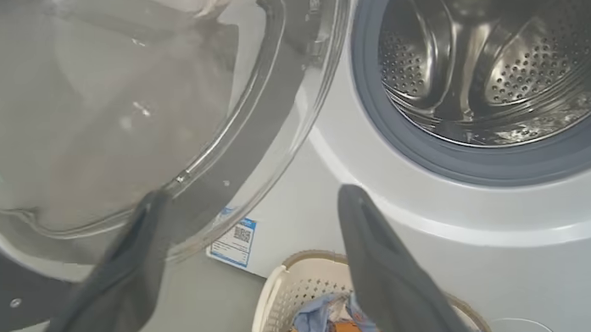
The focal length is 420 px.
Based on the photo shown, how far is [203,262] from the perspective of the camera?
69.9cm

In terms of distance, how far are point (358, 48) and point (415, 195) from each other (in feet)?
0.685

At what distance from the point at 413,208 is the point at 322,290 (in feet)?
0.588

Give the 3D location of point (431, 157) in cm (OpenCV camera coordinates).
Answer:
(16.4, -1.1, 52.1)

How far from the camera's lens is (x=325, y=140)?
1.740 ft

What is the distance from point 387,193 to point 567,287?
247mm

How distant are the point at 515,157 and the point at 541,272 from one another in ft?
0.513

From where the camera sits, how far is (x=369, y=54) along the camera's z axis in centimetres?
45.7

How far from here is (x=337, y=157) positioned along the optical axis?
0.540 m

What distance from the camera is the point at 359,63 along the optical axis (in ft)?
1.521

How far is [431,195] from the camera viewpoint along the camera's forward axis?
546 mm

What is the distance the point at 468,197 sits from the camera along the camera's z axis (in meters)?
0.536

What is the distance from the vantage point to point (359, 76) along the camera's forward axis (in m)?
0.476

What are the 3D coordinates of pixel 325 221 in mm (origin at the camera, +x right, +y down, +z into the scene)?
(40, 75, 585)

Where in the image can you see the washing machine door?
(47, 42)
